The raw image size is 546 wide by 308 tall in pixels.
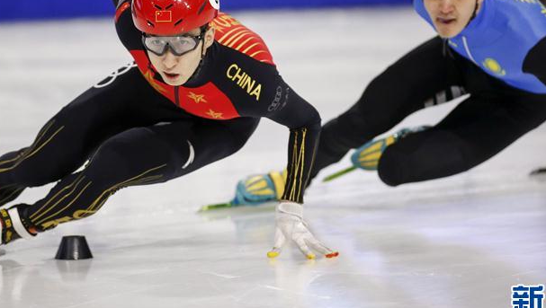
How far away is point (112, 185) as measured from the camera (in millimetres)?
7531

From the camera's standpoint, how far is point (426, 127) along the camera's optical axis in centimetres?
941

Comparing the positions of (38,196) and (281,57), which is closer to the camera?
(38,196)

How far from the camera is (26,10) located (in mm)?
24208

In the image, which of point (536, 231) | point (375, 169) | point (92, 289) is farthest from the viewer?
point (375, 169)

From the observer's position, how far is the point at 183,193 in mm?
9733

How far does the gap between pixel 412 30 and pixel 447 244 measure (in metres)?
12.9

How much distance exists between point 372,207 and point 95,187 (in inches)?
76.2

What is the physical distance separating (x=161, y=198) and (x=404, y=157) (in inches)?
46.2

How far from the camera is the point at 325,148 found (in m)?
9.36

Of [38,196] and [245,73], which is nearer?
[245,73]

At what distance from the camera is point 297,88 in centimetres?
1504

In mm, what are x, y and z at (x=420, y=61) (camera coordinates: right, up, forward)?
(605, 380, 9434)

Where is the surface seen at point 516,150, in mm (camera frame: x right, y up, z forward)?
(1185, 18, 11186)

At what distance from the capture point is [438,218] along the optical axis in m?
8.67

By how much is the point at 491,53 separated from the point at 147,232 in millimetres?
1458

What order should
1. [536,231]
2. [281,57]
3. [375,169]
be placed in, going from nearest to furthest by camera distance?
[536,231]
[375,169]
[281,57]

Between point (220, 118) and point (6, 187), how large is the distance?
78 centimetres

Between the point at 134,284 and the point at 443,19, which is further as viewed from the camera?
the point at 443,19

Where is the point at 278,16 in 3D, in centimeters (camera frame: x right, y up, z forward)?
(6, 143, 2386)

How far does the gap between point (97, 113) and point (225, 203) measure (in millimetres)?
1385

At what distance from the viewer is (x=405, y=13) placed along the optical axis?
23815 mm

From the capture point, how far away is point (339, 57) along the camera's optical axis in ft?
58.7
